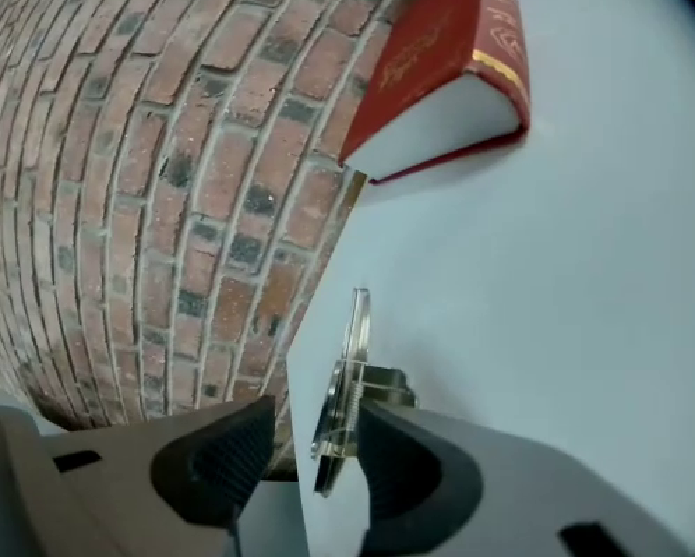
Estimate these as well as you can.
Query: Camera distance of the spot at (x=422, y=235)? Answer in a sentence.
Result: The z-distance from the camera to the spot at (x=422, y=235) is 144 millimeters.
Query: I want to know how far the spot at (x=129, y=397) is from the camera. Answer in a sentence.
Result: In this image, the depth of the spot at (x=129, y=397) is roughly 249 millimeters.
Query: Report the point-to-point distance between the spot at (x=320, y=346) and the spot at (x=137, y=270). Answer in a sentence.
Result: The real-world distance between the spot at (x=320, y=346) and the spot at (x=137, y=270) is approximately 275 millimeters.
Query: When you look at this photo, can you tell me which of the two, the spot at (x=150, y=328) or the spot at (x=461, y=369), is positioned farther away from the camera that took it? Answer in a sentence.
Result: In terms of distance to the camera, between the spot at (x=150, y=328) and the spot at (x=461, y=369) the larger belongs to the spot at (x=150, y=328).
Query: Estimate the distance between the camera and the spot at (x=232, y=302). Answer in a sentence.
Result: The distance from the camera to the spot at (x=232, y=302) is 270 millimeters.
Query: Estimate the distance between the camera and the spot at (x=320, y=346). Answer in a sentence.
Result: The estimated depth of the spot at (x=320, y=346) from the camera is 228 millimeters.
